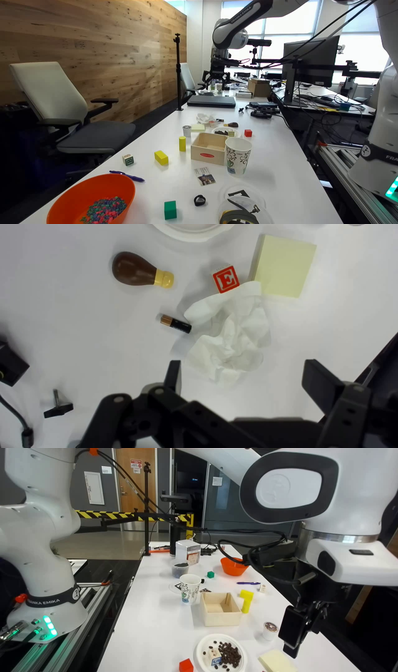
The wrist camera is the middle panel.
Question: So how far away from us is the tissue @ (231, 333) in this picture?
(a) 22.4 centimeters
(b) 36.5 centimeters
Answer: (b) 36.5 centimeters

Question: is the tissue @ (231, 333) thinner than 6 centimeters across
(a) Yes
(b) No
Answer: (b) No

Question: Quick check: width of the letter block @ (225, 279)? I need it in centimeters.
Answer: 3.0 centimeters.

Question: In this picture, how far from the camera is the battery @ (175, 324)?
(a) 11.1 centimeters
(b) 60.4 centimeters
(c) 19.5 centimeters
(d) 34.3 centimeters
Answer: (d) 34.3 centimeters

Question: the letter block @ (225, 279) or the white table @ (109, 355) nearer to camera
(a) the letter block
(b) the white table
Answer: (a) the letter block

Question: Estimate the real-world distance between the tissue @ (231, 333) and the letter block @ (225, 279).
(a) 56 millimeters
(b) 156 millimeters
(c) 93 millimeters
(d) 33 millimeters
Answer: (c) 93 millimeters

